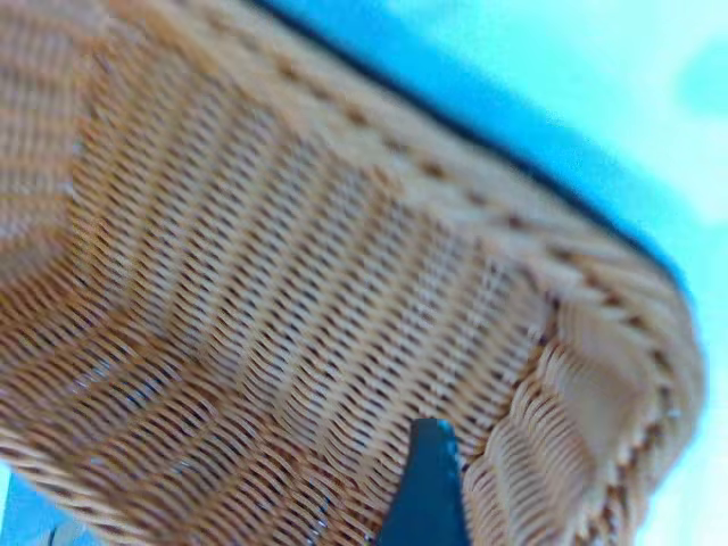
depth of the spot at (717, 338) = 11.1 in
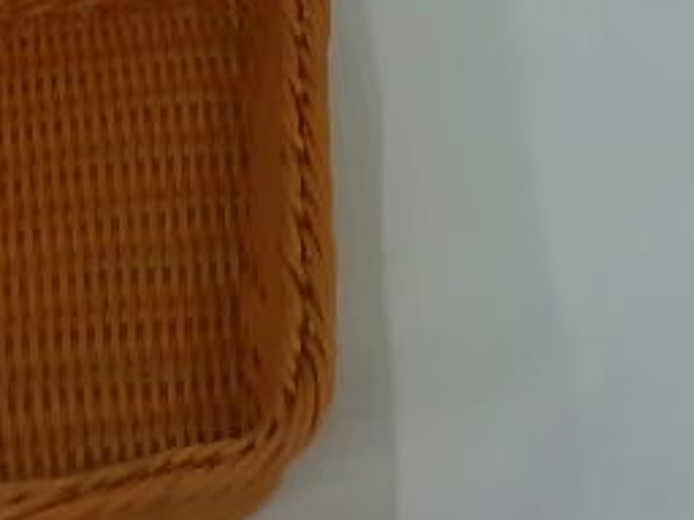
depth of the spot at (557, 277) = 21.7 in
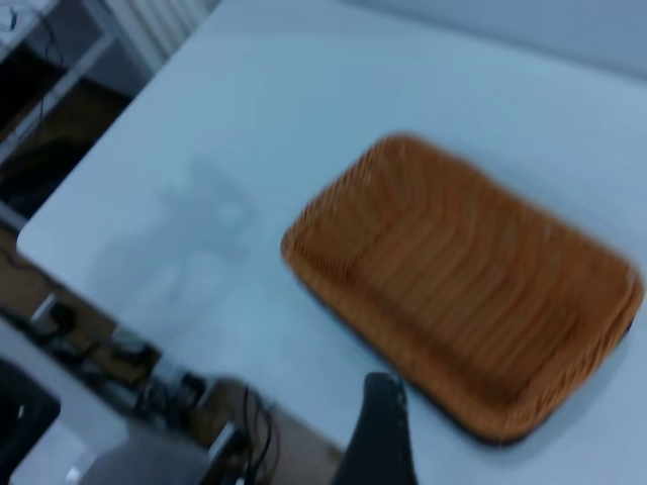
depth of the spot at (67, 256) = 34.8 in
